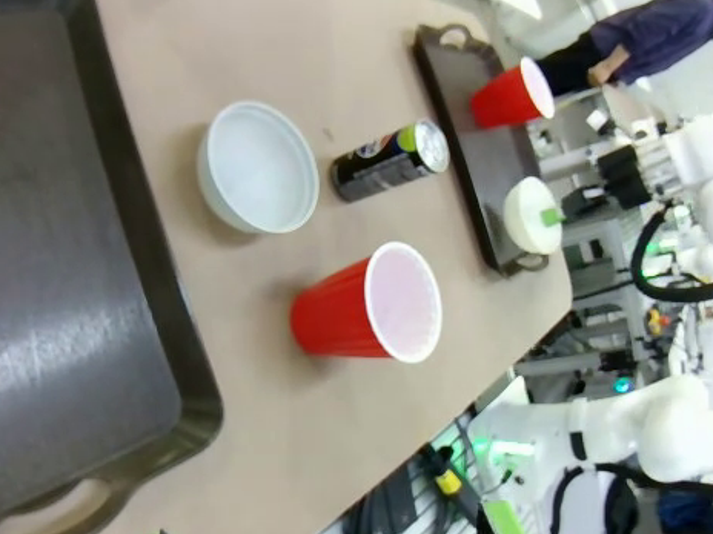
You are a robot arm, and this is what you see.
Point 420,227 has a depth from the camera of 67.5 cm.
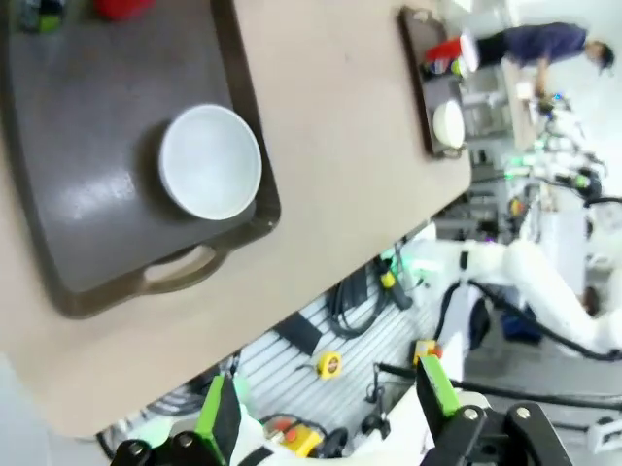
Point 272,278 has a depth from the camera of 46.6 cm.
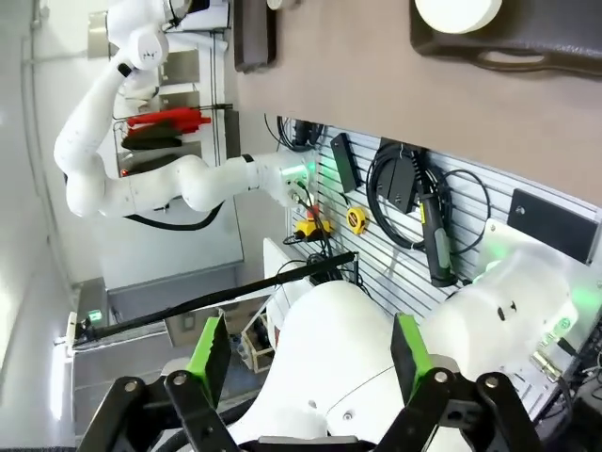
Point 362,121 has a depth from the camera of 55.6 cm.
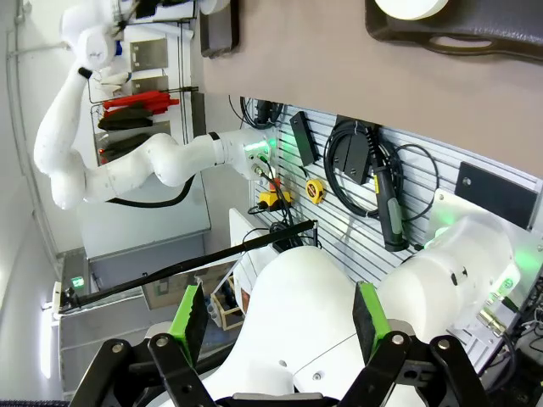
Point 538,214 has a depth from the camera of 34.3 cm.
